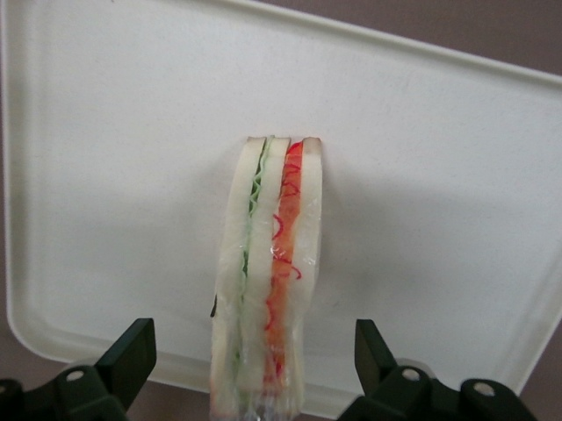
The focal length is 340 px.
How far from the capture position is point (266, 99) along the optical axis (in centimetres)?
20.7

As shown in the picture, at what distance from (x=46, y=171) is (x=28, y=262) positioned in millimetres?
72

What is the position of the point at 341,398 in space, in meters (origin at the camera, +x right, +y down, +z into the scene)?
(0.046, 0.145, 0.268)

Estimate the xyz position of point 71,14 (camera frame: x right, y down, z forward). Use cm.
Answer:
(-12.4, -11.7, 19.8)

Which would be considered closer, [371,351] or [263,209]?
[371,351]

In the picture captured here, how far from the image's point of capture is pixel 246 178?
180 mm

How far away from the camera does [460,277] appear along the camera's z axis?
0.235m

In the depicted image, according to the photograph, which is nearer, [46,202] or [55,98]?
[55,98]

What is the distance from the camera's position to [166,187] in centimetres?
22.6

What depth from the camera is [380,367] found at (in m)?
0.113

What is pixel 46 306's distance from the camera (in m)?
0.257

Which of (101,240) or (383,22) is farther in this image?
(101,240)

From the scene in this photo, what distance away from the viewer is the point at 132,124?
0.705 feet

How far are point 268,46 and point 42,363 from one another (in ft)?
0.974

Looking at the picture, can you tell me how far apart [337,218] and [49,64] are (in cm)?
20.3

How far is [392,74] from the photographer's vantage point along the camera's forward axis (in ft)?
0.656

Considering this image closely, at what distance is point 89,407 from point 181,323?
0.581 ft

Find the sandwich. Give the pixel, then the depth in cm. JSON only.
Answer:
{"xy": [268, 281], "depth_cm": 15.7}
